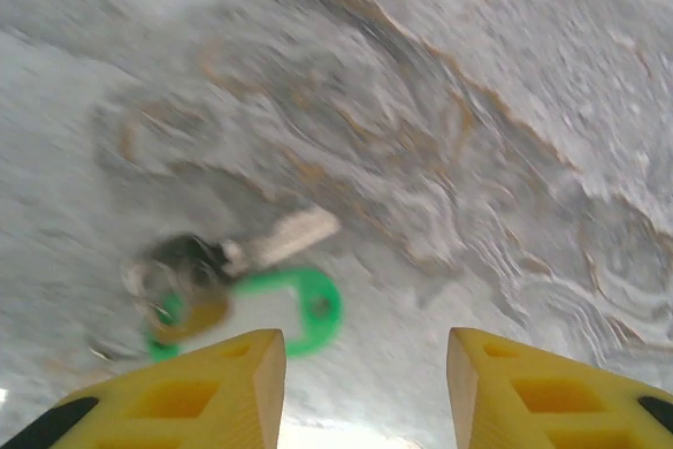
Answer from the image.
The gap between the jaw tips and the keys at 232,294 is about 4.0 cm.
